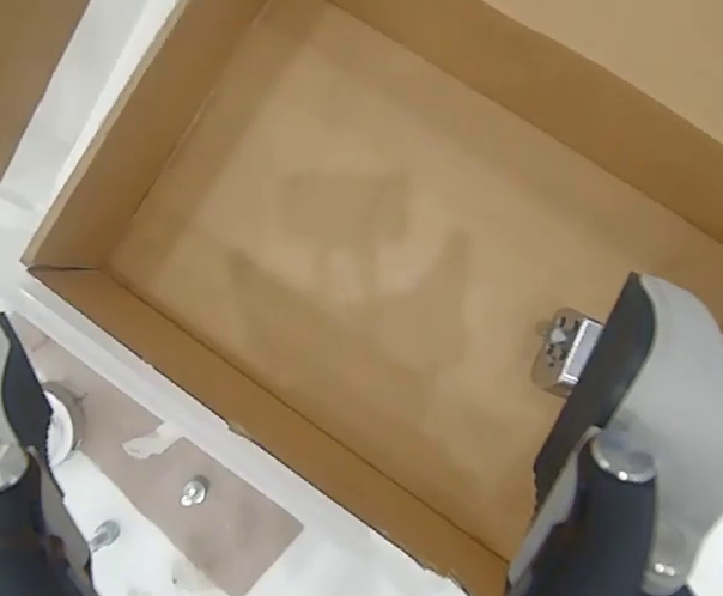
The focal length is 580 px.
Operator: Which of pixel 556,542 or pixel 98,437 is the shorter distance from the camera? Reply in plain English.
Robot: That's pixel 556,542.
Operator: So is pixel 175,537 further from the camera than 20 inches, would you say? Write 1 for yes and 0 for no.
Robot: 0
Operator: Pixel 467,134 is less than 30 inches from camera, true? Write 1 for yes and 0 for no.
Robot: 1
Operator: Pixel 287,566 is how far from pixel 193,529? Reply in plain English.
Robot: Around 2 inches, point to point.
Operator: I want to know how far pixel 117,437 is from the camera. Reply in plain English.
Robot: The camera is 13 inches from pixel 117,437.
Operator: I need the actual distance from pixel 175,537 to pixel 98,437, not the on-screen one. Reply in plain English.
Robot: 3 inches or so.
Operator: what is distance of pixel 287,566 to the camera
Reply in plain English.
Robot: 13 inches from the camera.
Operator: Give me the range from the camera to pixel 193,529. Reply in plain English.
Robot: It's roughly 13 inches from the lens.
